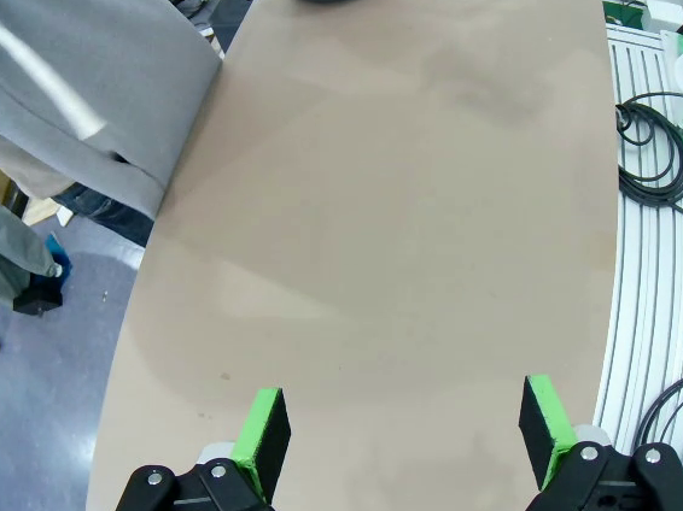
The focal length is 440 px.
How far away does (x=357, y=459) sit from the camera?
42.0cm

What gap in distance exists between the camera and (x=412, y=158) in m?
0.50

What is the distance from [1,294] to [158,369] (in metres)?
1.75

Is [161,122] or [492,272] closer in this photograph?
[492,272]

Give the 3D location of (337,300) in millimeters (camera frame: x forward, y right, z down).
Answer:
(478, -5, 50)

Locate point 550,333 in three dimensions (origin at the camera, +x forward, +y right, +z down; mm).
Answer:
(405, 212, 80)

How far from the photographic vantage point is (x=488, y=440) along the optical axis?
1.283 feet

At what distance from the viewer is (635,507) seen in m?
0.07

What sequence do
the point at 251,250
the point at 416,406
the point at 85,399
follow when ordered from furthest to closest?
the point at 85,399 > the point at 251,250 > the point at 416,406

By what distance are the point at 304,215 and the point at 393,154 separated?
0.13 meters

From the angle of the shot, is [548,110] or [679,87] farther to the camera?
[679,87]

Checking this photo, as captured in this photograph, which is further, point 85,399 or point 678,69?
point 85,399

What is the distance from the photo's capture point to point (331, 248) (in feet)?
1.63

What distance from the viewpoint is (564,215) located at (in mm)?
434

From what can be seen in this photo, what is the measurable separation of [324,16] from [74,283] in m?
1.70

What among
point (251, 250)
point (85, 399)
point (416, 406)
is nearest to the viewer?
point (416, 406)

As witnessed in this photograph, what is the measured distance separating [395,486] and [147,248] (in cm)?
44.1

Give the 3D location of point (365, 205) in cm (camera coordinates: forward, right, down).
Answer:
(50.3, 2.7, -5.8)

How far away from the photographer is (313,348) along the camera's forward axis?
0.47 m

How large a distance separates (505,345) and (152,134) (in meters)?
0.52

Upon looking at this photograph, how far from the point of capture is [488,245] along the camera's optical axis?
1.474 ft

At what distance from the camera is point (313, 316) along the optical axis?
0.48 m

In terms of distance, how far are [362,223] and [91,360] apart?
1.59 m
